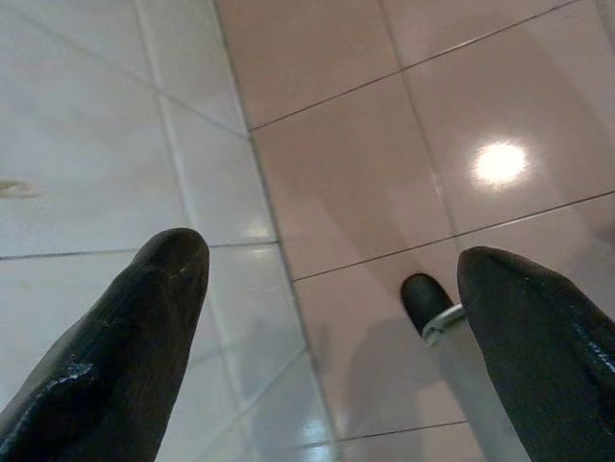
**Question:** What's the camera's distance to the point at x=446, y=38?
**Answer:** 24.7 in

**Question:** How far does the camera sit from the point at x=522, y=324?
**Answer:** 2.9 in

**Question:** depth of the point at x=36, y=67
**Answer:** 10.7 in

